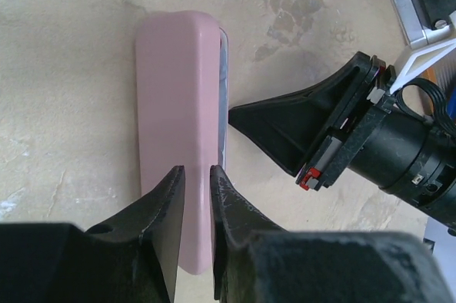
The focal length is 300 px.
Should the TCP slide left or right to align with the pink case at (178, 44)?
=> left
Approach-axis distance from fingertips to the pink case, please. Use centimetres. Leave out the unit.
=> 6.0
